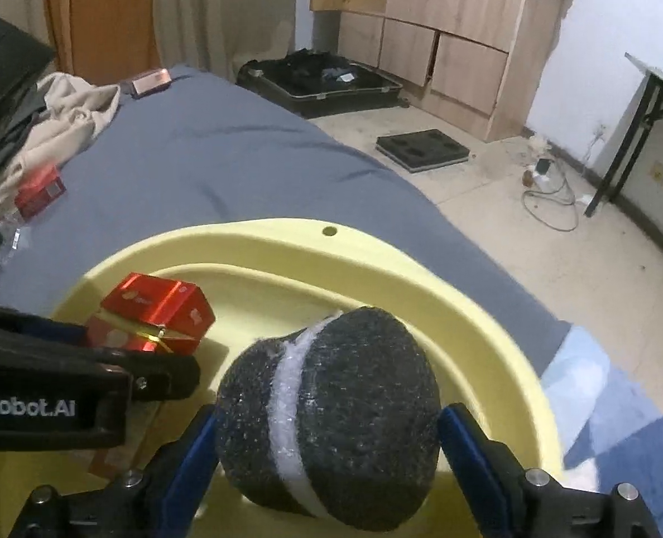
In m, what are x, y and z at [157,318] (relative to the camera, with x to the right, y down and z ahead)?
(-0.069, 0.018, 0.126)

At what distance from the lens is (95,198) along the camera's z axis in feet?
1.132

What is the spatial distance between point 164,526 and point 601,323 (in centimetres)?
131.4

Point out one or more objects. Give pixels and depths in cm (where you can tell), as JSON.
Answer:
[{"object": "black sponge", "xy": [334, 421], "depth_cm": 8.6}, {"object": "small pink box", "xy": [151, 81]}, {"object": "open black suitcase", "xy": [322, 79], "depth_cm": 162.0}, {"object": "beige garment", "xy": [66, 110]}]

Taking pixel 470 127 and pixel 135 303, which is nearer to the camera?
pixel 135 303

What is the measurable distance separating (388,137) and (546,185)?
800 millimetres

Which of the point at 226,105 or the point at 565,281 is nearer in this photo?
the point at 226,105

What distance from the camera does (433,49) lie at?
1400mm

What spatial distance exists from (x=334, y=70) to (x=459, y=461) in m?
2.057

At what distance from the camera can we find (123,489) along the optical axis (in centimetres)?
6.0

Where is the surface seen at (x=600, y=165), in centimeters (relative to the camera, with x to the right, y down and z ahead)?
(137.5, -60.0, 135.3)

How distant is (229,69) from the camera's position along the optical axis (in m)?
1.521

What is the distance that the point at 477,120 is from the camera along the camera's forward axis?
4.709 feet

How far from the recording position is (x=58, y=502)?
0.169 ft

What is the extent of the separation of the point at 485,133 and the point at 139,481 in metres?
1.726

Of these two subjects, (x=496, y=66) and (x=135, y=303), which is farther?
(x=496, y=66)

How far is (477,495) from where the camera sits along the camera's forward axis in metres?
0.074

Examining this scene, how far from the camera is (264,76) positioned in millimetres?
1585
